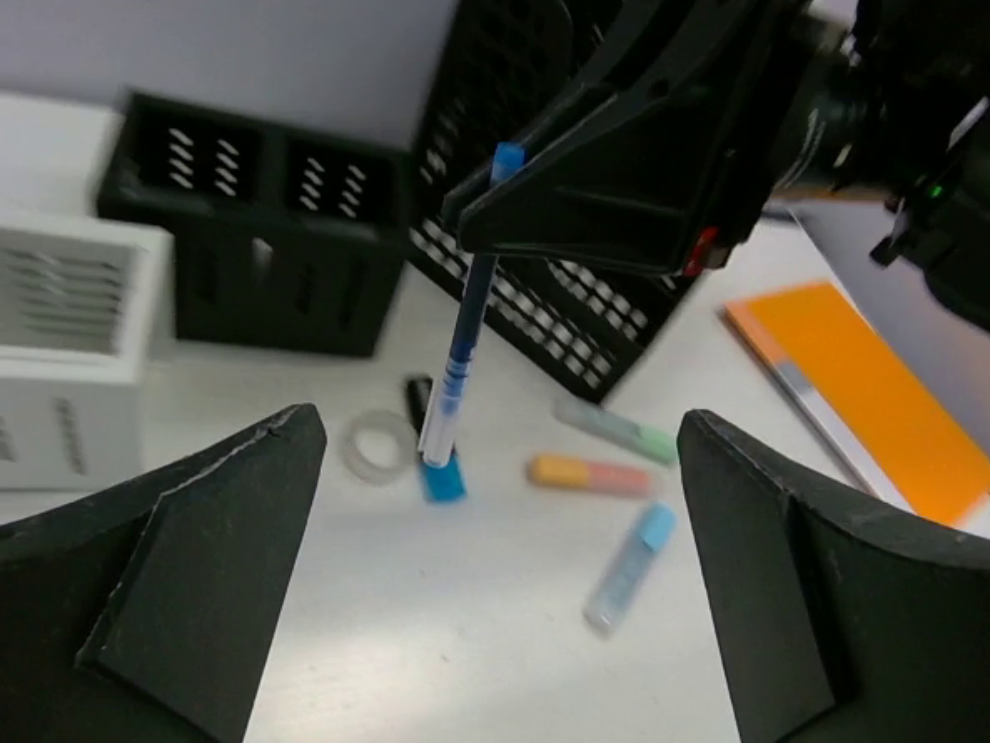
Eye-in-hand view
Splitting the photo down the middle, which half would be wrong to throw away if the green highlighter located at (646, 441) is needed, right or left?
Answer:
Right.
Poking the green highlighter located at (646, 441) so it moves toward the image's vertical centre line: left or right side?
Answer:
Right.
